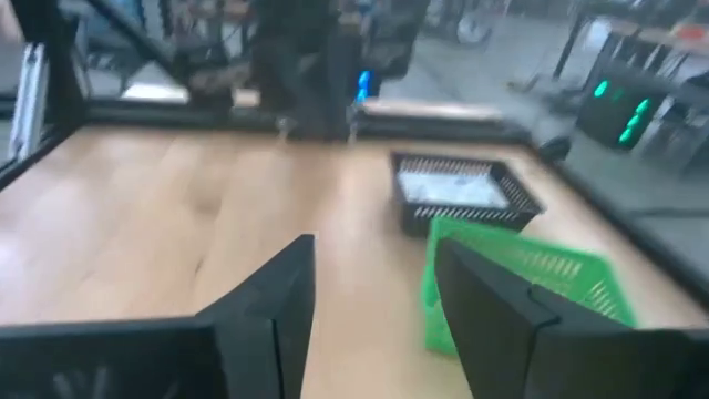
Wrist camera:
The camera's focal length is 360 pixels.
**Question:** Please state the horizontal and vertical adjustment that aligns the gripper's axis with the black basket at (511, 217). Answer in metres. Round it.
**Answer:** 0.15 metres to the right, then 0.09 metres down

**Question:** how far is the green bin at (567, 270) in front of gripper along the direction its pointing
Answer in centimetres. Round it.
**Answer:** 18 centimetres

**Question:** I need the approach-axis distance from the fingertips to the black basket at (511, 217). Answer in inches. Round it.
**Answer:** 10 inches

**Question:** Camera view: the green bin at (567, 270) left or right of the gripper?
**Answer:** right

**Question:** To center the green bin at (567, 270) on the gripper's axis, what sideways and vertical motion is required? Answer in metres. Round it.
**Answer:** 0.18 metres to the right, then 0.12 metres down

